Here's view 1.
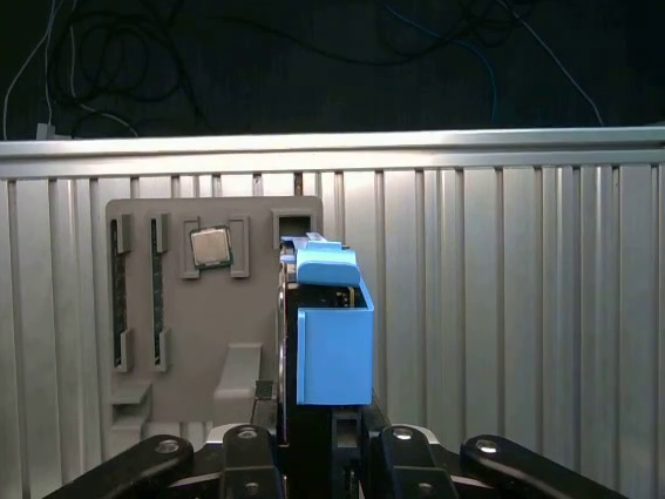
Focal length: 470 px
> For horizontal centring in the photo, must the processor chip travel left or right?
Right
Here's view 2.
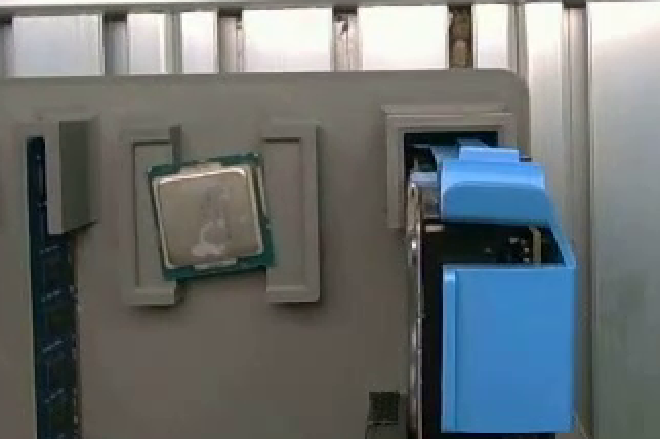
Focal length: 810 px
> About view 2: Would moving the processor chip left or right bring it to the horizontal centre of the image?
Right
